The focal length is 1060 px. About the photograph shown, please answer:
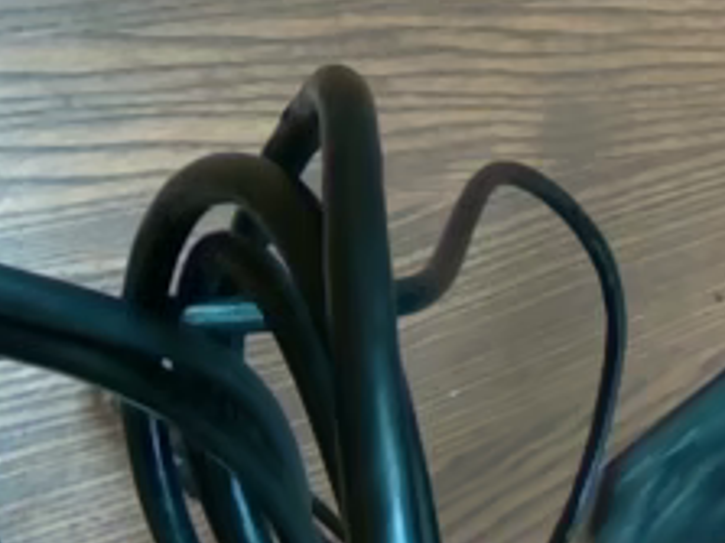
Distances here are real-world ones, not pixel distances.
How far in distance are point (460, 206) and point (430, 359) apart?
5.9 centimetres

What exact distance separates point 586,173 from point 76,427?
0.774ft

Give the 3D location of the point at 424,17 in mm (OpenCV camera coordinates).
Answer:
(25, -97, 406)

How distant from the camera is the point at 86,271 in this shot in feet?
1.041

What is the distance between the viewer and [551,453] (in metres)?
0.400

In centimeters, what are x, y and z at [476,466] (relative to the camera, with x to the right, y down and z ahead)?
(4.2, 7.1, 38.1)

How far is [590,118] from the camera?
0.447 meters

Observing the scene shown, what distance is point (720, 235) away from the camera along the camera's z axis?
0.480 metres

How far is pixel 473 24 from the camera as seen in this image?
420 millimetres

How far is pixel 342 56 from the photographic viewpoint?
382 mm

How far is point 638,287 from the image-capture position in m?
0.444

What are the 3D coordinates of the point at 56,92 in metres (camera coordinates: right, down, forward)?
(-0.090, -0.053, 0.322)

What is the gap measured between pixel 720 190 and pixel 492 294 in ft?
0.506

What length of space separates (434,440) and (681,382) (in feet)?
0.446

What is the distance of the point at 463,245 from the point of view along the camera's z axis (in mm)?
386

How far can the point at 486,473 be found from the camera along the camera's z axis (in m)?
0.382
